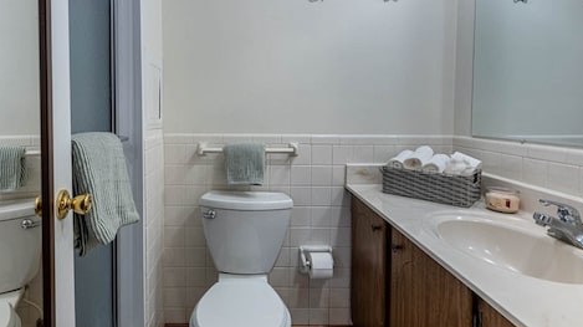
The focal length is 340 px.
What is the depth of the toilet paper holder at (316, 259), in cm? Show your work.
Edge pixels: (298, 261), (333, 261)
Physical size ≈ 18.3 cm
Size in the image = 333 - 298 = 35 px
Distance = focal length · physical size / size in the image = 340 · 18.3 / 35 = 177.8 cm
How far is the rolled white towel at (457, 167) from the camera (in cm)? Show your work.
Edge pixels: (445, 167), (475, 168)
Physical size ≈ 12.7 cm
Size in the image = √((475 - 445)² + (168 - 167)²) = 30 px
Distance = focal length · physical size / size in the image = 340 · 12.7 / 30 = 143.9 cm
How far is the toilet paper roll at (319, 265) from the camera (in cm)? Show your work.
Edge pixels: (321, 251), (321, 279)
Physical size ≈ 13.6 cm
Size in the image = 279 - 251 = 28 px
Distance = focal length · physical size / size in the image = 340 · 13.6 / 28 = 165.1 cm
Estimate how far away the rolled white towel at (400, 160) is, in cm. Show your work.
Edge pixels: (387, 162), (417, 162)
Physical size ≈ 14.2 cm
Size in the image = 417 - 387 = 30 px
Distance = focal length · physical size / size in the image = 340 · 14.2 / 30 = 160.9 cm
